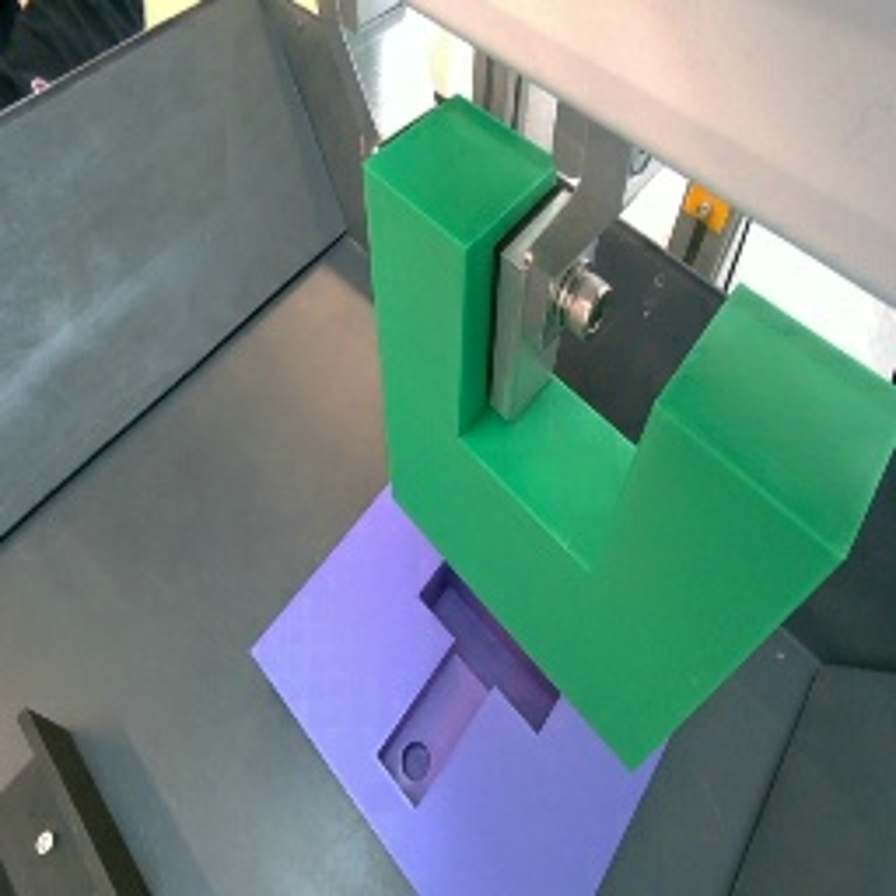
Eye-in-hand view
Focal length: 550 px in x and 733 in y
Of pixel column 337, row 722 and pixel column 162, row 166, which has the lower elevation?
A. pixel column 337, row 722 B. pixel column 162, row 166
A.
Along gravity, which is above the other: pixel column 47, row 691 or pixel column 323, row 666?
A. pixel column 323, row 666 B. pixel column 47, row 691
A.
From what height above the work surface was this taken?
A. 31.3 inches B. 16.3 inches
B.
